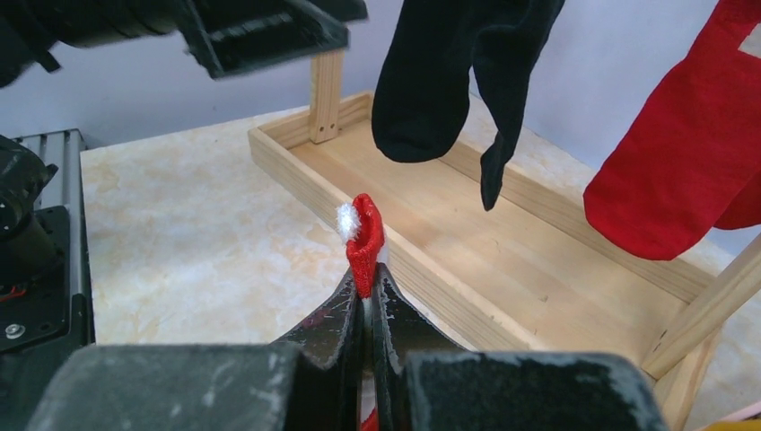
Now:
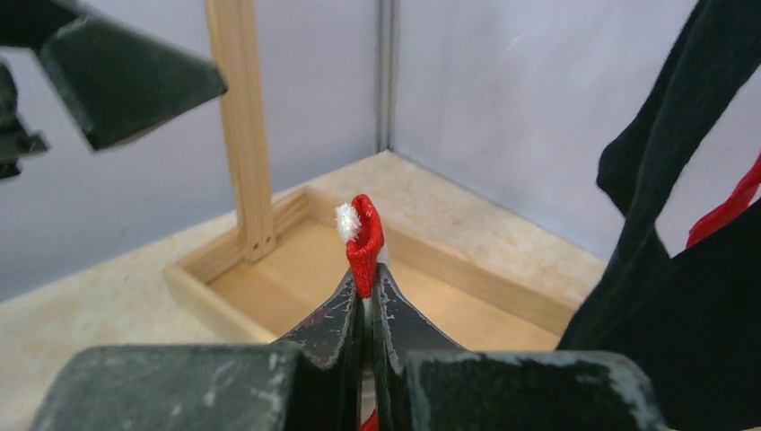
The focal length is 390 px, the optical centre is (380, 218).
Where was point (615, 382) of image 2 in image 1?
on the gripper
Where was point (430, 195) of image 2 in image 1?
[477, 118]
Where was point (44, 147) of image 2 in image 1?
moved
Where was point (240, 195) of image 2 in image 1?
[317, 79]
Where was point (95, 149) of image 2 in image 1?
moved
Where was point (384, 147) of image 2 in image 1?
hidden
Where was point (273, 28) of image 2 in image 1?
out of view
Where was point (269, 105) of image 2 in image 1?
hidden
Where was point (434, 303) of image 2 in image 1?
[464, 194]
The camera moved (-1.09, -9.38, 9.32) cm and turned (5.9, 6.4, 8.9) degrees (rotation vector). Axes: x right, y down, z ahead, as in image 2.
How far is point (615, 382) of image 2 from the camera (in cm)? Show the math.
Match in image 1: it moves with the camera, so can't triangulate
Depth ≈ 3.2 cm
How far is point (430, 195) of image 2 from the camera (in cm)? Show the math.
Match in image 1: (477, 118)
Lens distortion: small
With the camera's turn undone = (477, 118) rotated by (-5.9, -6.4, -8.9) degrees = (418, 151)
Parallax in y = 151 - 195 = -44 px
Pixels from centre = 151 - 218 = -67 px
Depth = (focal length · move down - pixels from centre · move ahead) / parallax = (390 · (-9.38) - (-67) · 9.32) / (-44) = (-3658.2 - (-624.44)) / (-44) = -3033.76 / (-44) = 68.9 cm
